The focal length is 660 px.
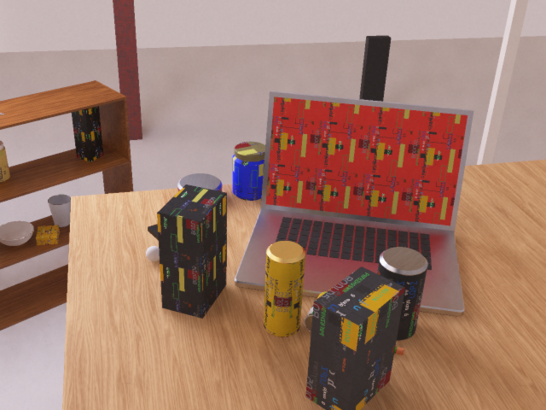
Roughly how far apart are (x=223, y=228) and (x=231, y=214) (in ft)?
0.847

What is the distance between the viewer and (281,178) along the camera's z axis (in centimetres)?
121.5

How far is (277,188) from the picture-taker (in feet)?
4.005

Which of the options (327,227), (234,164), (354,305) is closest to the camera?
(354,305)

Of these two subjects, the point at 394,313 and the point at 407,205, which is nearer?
the point at 394,313

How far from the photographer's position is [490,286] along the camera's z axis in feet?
3.505

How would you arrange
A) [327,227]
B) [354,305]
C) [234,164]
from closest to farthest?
1. [354,305]
2. [327,227]
3. [234,164]

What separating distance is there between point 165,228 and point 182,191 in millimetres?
71

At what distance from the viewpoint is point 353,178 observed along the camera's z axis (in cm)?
119.5

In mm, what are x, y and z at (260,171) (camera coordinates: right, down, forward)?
(-23, -64, 1253)

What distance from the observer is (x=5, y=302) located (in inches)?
97.04

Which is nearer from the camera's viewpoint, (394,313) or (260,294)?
(394,313)

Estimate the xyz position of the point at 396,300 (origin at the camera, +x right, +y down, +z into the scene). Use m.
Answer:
(0.147, 0.114, 0.791)

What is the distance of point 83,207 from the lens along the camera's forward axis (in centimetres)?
123.6

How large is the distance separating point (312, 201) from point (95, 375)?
51.9 cm

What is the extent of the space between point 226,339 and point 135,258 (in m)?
0.253

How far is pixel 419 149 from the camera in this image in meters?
1.163

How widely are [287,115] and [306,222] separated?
0.638ft

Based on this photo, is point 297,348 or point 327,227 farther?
point 327,227

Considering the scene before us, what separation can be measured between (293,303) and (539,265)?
478 millimetres

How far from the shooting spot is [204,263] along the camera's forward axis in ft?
3.055

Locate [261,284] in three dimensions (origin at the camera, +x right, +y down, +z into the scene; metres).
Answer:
(-0.018, 0.123, 1.030)

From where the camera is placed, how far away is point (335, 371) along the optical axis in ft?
2.582
